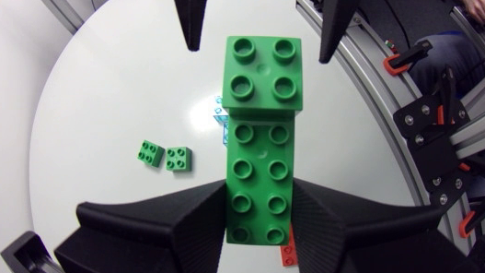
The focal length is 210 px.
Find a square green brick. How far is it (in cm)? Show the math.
Location: (263, 74)
Endpoints: (223, 75), (301, 78)
Size in the image = √((301 - 223)² + (78 - 75)²) = 78 px
Actual size ≈ 3.3 cm
Distance = focal length · actual size / size in the image = 210 · 3.3 / 78 = 8.9 cm
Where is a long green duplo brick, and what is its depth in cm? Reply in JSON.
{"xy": [259, 184], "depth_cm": 9.0}
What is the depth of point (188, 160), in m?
0.275
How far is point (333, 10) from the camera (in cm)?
8.0
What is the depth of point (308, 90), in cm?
30.0
